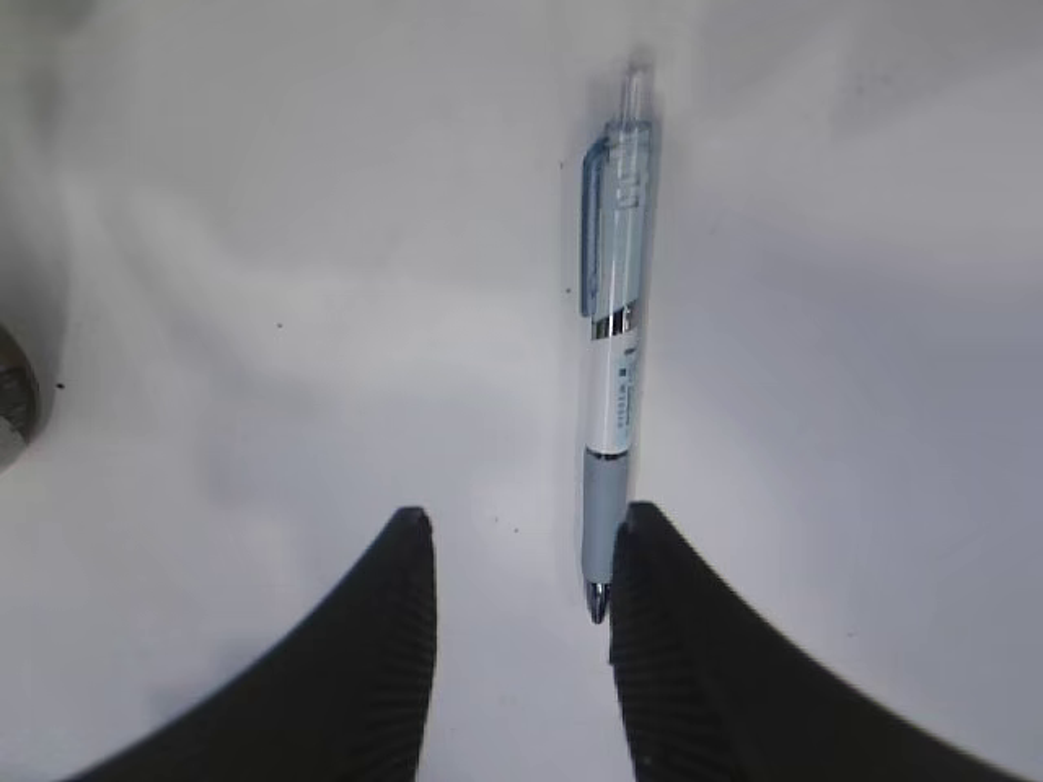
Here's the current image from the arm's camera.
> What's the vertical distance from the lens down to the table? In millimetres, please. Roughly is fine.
The camera is at 198 millimetres.
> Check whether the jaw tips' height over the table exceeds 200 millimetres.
No
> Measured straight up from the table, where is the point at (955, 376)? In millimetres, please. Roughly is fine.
Its height is 0 millimetres.
